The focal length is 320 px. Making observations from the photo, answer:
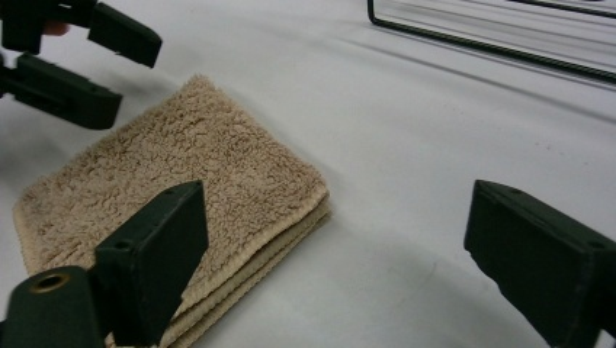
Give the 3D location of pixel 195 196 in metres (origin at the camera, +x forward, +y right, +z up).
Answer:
(0.083, -0.030, -0.006)

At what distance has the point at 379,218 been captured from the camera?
14.1 cm

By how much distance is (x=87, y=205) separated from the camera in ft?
0.52

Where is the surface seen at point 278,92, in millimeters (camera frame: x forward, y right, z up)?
(205, -19, 53)

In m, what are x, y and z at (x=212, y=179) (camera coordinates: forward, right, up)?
(0.153, -0.046, -0.003)

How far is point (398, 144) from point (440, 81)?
0.174 feet

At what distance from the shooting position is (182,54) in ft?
0.84

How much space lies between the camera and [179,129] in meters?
0.17

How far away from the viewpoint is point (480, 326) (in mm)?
110

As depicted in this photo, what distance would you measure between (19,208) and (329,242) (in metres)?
0.17

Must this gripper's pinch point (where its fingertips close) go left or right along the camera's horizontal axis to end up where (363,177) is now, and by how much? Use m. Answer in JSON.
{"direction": "right", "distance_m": 0.019}

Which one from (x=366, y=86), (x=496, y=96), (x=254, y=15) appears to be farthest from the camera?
(x=254, y=15)

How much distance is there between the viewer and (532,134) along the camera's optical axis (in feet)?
0.50

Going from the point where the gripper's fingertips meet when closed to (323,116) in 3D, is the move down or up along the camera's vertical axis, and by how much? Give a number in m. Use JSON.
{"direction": "up", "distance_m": 0.040}

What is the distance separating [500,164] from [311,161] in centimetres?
9.0

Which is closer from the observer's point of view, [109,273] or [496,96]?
[109,273]

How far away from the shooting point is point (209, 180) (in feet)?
0.50

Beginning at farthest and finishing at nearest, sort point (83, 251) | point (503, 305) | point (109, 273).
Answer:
point (83, 251), point (503, 305), point (109, 273)

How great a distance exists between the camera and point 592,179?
0.13 meters

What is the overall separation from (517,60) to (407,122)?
0.08m

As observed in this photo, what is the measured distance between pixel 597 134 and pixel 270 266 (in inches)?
6.31

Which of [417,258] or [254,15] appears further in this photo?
[254,15]

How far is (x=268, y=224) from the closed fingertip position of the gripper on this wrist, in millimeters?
35

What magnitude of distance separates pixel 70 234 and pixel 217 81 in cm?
13.0

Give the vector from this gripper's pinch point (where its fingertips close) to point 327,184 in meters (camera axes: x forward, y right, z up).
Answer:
(0.044, 0.001, 0.001)

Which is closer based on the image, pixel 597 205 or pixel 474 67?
pixel 597 205

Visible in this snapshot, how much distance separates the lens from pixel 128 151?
174 mm
